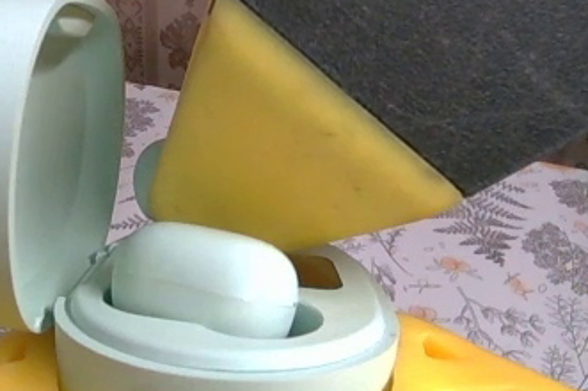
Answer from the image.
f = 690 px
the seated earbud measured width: 1 centimetre
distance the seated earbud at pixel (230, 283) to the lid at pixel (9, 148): 3 centimetres
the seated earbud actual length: 2 centimetres
